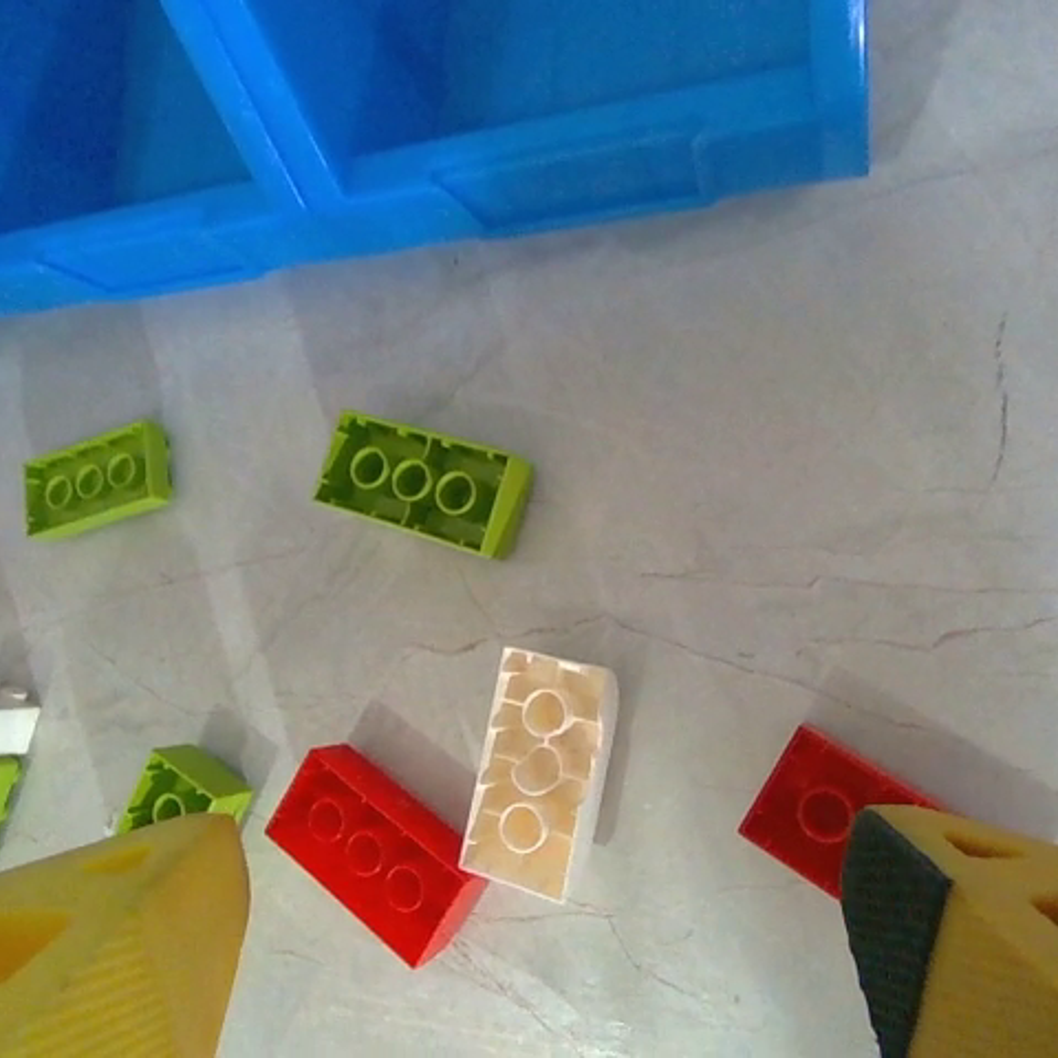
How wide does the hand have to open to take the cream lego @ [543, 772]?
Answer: 0.035 m
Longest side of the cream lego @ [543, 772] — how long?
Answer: 0.063 m
